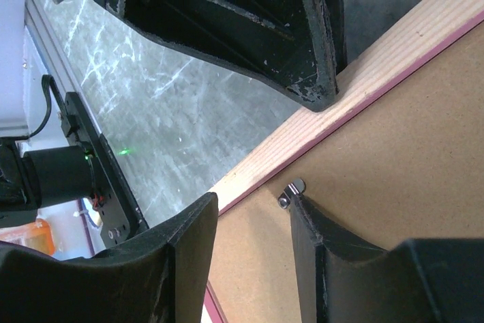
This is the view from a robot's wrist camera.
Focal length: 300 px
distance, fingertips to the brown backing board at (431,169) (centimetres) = 8.0
